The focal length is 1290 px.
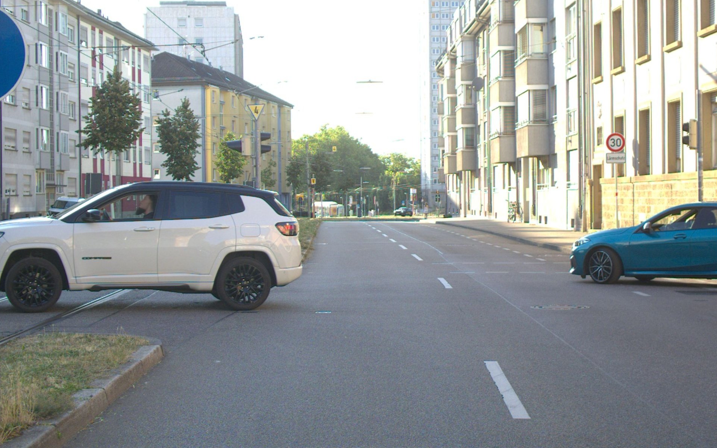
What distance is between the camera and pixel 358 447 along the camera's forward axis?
25.8ft

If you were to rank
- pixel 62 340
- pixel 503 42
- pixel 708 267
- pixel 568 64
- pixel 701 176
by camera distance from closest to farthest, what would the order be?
pixel 62 340
pixel 708 267
pixel 701 176
pixel 568 64
pixel 503 42

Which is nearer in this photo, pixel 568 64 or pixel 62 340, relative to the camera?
pixel 62 340

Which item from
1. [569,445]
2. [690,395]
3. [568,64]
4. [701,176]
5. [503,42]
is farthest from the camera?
[503,42]

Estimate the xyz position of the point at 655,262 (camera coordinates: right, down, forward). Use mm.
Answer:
(4964, 631, 21501)

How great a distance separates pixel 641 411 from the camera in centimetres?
925

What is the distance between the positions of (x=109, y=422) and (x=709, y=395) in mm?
4579

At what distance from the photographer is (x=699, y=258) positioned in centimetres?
2104

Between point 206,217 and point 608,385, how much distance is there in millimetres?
7308

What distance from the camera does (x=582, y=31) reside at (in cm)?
4928

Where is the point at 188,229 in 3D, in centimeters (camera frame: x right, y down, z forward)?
(-217, 7, 1637)

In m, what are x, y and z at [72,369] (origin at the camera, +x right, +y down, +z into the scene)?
(-2.25, 1.14, 10.10)

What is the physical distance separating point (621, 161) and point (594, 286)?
18.2m

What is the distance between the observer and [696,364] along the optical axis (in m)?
11.8

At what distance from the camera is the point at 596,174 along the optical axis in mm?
45568

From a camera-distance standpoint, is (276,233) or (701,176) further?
(701,176)

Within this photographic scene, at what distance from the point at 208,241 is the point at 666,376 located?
7.13 meters

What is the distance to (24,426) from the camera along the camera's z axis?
752 centimetres

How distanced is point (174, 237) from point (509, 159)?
48.5m

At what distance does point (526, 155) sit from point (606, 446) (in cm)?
5569

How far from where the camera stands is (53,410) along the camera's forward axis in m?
7.88

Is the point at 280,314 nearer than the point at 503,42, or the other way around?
the point at 280,314

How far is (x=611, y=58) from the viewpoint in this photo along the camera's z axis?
44631mm
